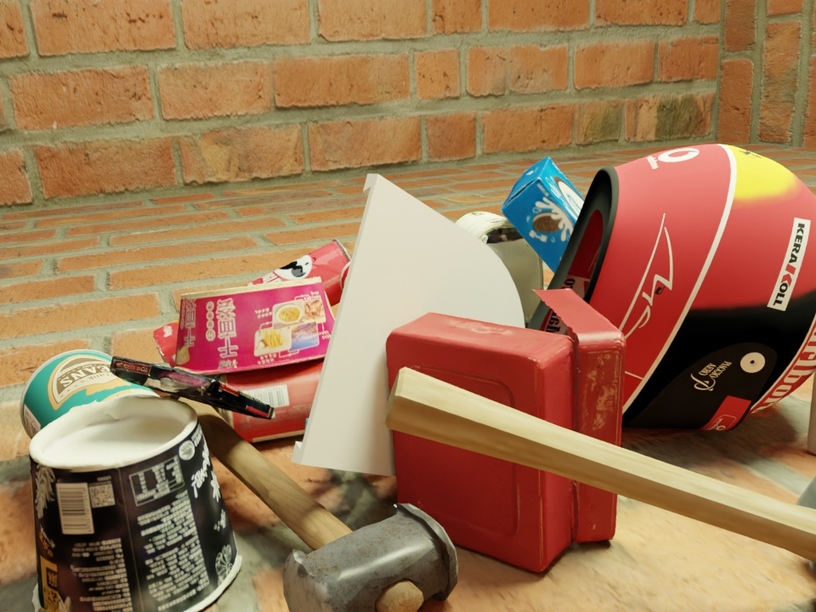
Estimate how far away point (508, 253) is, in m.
0.923
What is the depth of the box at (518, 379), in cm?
54.0
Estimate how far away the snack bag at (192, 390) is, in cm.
57.3
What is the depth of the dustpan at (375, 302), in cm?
61.1
